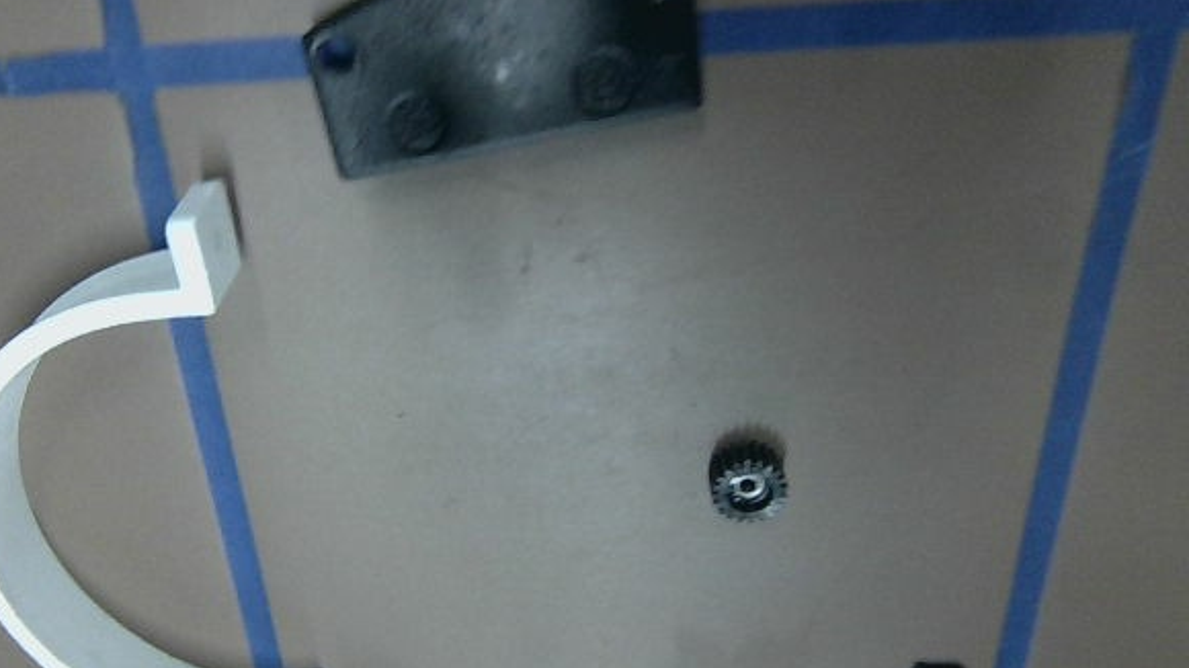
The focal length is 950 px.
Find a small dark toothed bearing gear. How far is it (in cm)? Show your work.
Location: (749, 486)
Edges: (748, 441), (748, 519)
Size in pixels = 519 - 441 = 78 px
True size ≈ 2.3 cm
Distance = focal length × true size / size in pixels = 950 × 2.3 / 78 = 28.0 cm
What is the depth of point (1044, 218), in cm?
23.7
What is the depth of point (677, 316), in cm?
25.4
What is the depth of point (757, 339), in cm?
25.6
